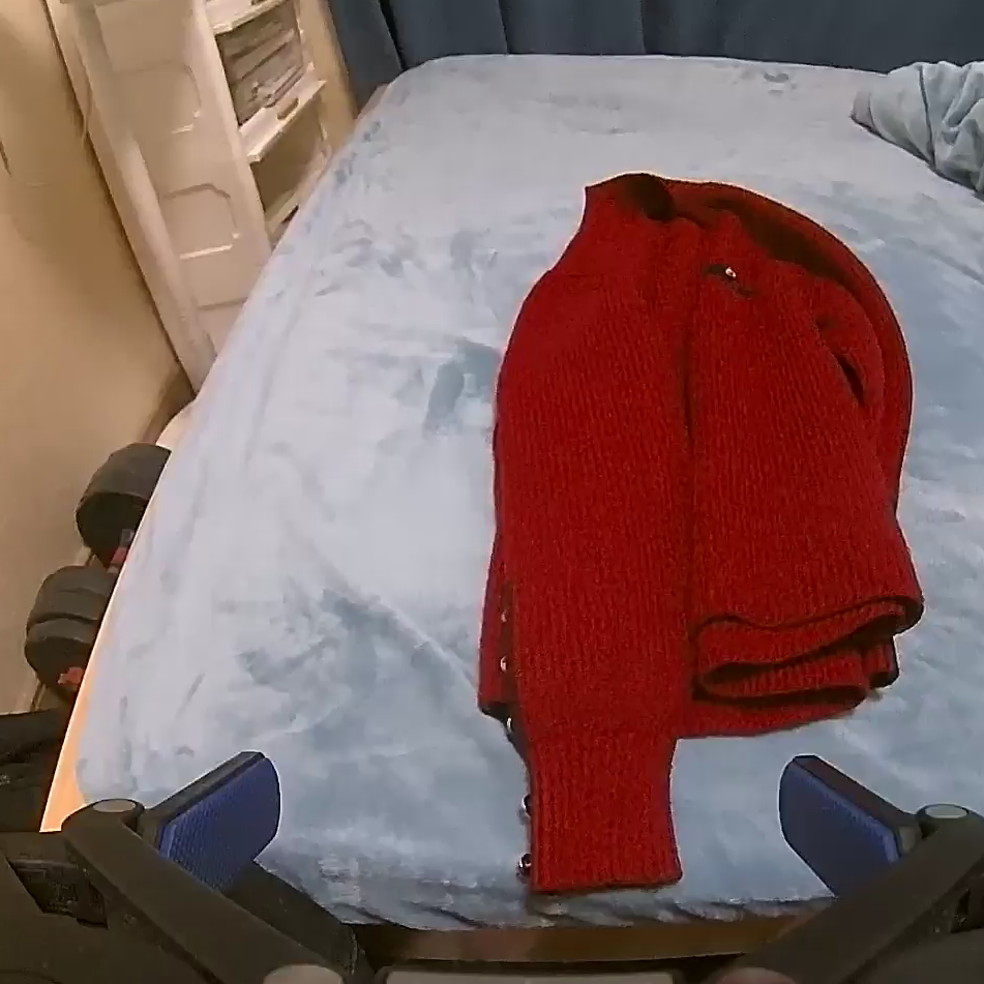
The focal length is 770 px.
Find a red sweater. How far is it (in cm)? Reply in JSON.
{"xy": [703, 408], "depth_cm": 51.0}
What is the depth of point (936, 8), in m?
1.07
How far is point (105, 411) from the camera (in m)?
1.09
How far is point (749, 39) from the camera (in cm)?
121.7
